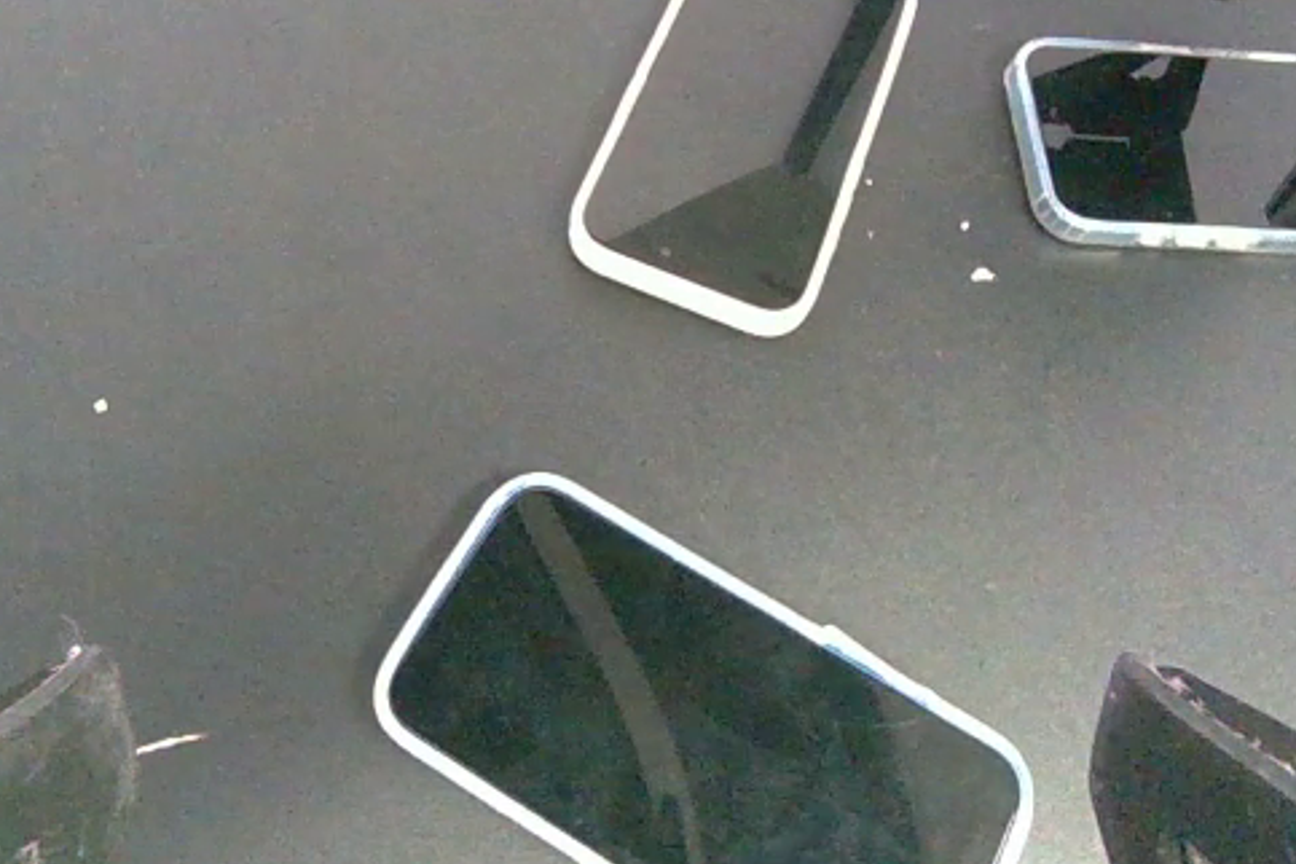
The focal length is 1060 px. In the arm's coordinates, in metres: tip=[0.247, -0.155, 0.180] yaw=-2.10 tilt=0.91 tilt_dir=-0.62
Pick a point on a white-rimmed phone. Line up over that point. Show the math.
White-rimmed phone: pixel (814, 819)
Where the gripper would land: (529, 819)
Error right in the picture ≈ 0.068 m
Error up in the picture ≈ 0.001 m
Picture right, in the arm's axes = (cos(yaw), sin(yaw)) = (cos(-2.10), sin(-2.10)) = (-0.505, -0.863)
Picture up, in the arm's axes = (-sin(yaw), cos(yaw)) = (0.863, -0.505)
Move = error right × picture right + error up × picture up = 0.068 × (-0.505, -0.863) + 0.001 × (0.863, -0.505) = (-0.033, -0.059) m
New position = tip + move = (0.247, -0.155) + (-0.033, -0.059) = (0.214, -0.214) m
Length of the move = √((-0.033)² + (-0.059)²) = 0.068 m
Lined up before moving (within 0.02 m)? 0.068 ≥ 0.02, so no
